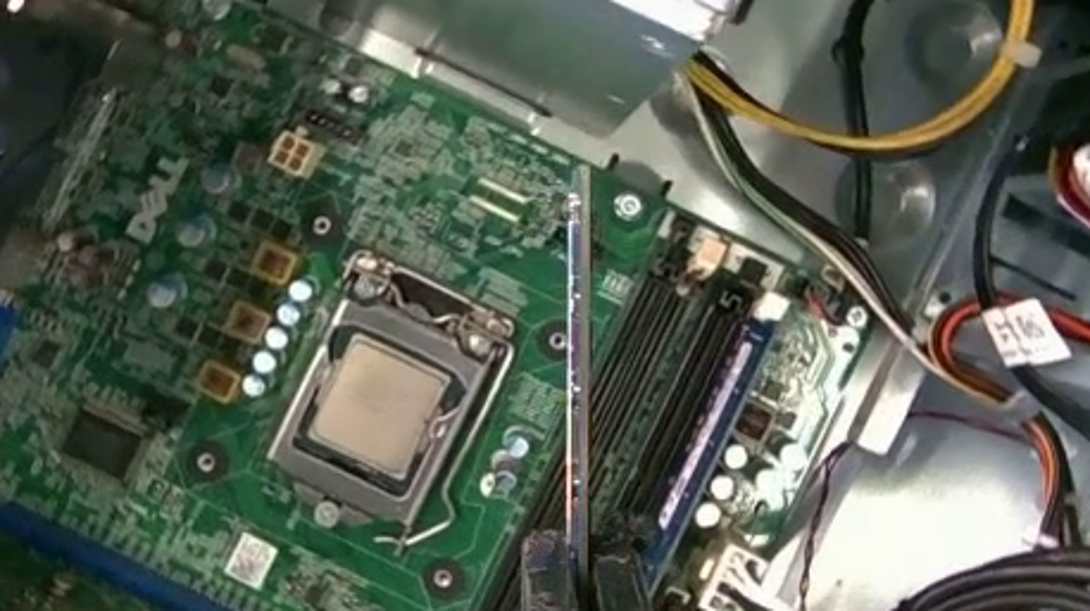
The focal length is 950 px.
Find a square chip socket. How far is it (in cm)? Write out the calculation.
Pixel: (401, 381)
Opposite edges: (343, 513), (440, 285)
Size in pixels = sqrt((440 - 343)**2 + (513 - 285)**2) = 248 px
Real size ~ 6.9 cm
Depth = focal length * real size / size in pixels = 950 * 6.9 / 248 = 26.4 cm
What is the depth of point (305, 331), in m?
0.269
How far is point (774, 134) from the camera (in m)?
0.283
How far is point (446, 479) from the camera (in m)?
0.266
